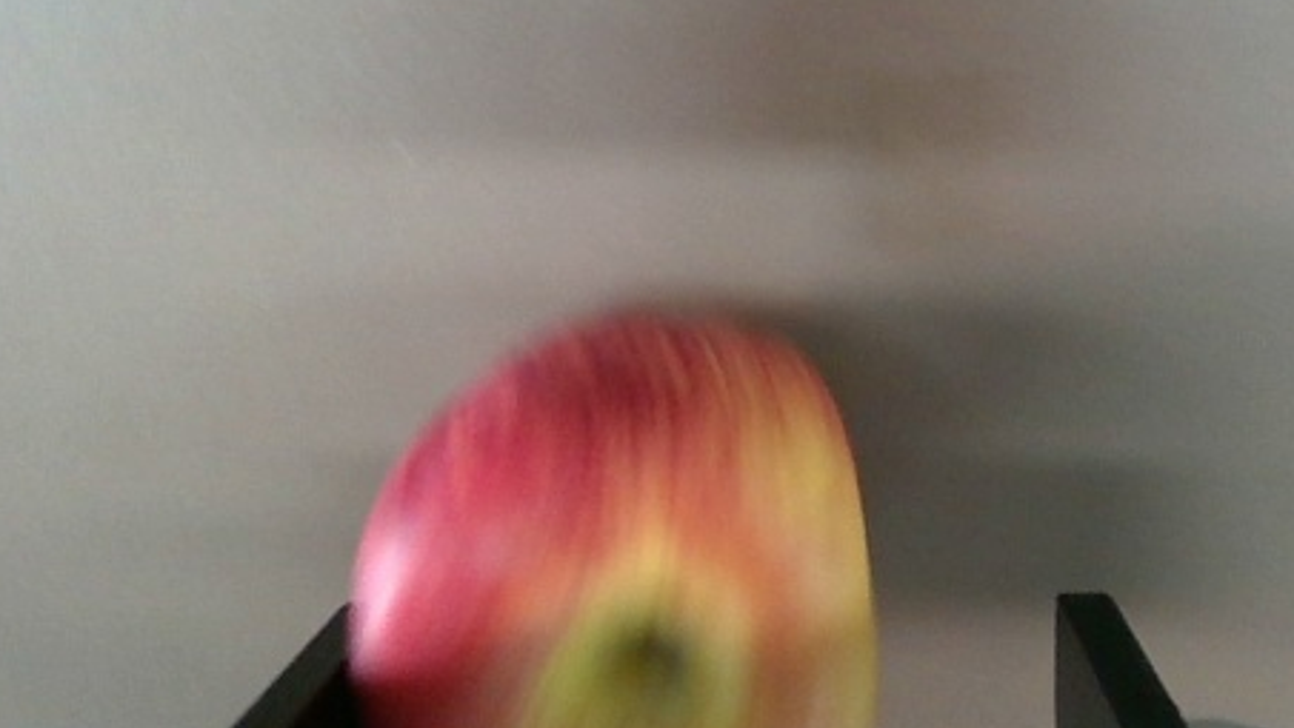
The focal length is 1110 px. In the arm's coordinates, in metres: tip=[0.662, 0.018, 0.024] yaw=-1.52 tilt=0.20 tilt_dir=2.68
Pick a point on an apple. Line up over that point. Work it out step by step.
Apple: at (615, 663)
Going straight down, the gripper lands at: (736, 624)
Offset right in the image ≈ -0.008 m
Offset up in the image ≈ 0.018 m, ignoring height (the point only appears below the landing spot because of the viewpoint)
Image right, in the arm's axes = (cos(yaw), sin(yaw)) = (cos(-1.52), sin(-1.52)) = (0.051, -0.999)
Image up, in the arm's axes = (-sin(yaw), cos(yaw)) = (0.999, 0.051)
Move = offset right × image right + offset up × image up = -0.008 × (0.051, -0.999) + 0.018 × (0.999, 0.051) = (0.018, 0.009) m
New position = tip + move = (0.662, 0.018) + (0.018, 0.009) = (0.680, 0.027) m
Length of the move = √(0.018² + 0.009²) = 0.02012 m
Lined up already (within 0.02 m)? 0.02012 ≥ 0.02, so no
